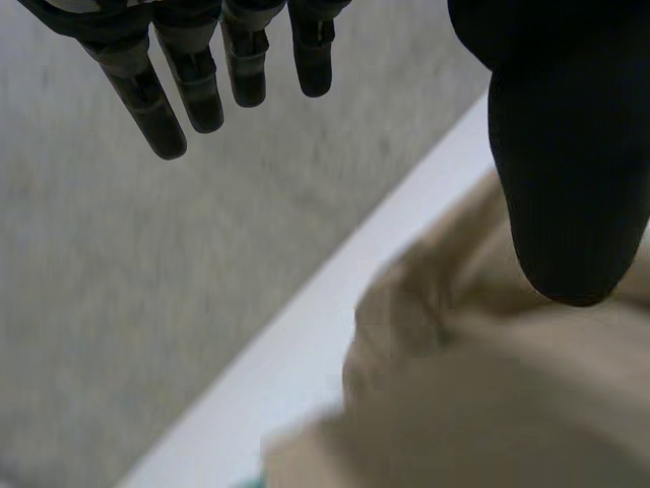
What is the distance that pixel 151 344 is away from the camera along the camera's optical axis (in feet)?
2.01

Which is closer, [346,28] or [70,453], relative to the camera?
[70,453]

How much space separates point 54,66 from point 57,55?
0.02 metres

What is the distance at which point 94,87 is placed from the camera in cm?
56.8

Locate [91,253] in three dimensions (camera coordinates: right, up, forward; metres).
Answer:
(-0.341, -0.009, 0.577)

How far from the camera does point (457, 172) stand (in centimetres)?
62.8

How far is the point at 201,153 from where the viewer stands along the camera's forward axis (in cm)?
62.7

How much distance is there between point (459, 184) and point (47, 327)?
63.0cm

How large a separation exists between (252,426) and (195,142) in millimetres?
423

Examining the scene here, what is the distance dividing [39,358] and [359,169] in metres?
0.58

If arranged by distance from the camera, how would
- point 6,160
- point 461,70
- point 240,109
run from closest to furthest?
point 6,160, point 240,109, point 461,70

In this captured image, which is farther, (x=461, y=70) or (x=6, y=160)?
(x=461, y=70)

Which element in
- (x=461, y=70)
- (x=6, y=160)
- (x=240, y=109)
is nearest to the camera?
(x=6, y=160)

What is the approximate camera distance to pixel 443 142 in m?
0.78

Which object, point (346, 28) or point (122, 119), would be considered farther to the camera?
point (346, 28)

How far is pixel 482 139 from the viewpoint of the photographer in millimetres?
657

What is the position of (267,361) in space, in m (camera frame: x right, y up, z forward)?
(-0.086, -0.167, 0.585)

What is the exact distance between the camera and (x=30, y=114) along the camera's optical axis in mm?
542

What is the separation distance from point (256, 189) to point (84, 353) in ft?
1.17

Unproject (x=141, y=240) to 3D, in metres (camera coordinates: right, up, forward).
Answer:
(-0.279, 0.011, 0.601)

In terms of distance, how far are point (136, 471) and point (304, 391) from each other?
34.1 centimetres

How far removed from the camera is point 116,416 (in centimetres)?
60.0

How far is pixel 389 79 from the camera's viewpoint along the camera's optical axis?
2.458 feet
